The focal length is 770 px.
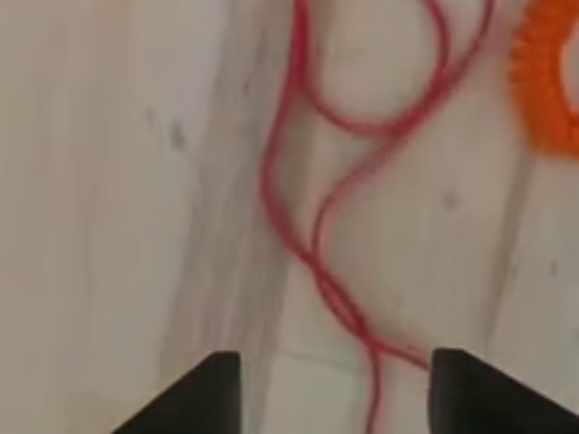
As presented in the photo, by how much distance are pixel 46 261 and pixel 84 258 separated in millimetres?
10

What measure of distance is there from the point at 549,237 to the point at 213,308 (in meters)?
0.077

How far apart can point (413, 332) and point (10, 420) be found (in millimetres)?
105

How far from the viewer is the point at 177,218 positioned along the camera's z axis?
0.588 ft

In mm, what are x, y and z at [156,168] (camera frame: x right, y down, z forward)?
(-31, -11, 178)

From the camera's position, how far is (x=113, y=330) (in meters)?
0.186

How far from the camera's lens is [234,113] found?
17.4cm

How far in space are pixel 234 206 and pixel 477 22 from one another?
65mm

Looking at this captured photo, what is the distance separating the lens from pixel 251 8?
170mm

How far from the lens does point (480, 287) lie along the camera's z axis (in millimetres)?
171

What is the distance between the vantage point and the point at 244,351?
0.181 m

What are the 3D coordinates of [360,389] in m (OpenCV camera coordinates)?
(0.016, 0.040, 0.178)

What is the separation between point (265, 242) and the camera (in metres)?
0.177

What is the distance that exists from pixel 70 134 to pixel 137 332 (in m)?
0.050

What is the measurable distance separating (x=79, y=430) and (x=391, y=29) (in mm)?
122

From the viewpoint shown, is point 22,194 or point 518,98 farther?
point 22,194

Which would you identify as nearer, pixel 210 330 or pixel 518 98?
pixel 518 98

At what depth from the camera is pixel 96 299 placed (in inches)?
7.29

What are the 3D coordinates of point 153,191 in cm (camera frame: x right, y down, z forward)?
(-3.2, -0.6, 17.9)

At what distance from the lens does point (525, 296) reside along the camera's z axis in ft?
0.556
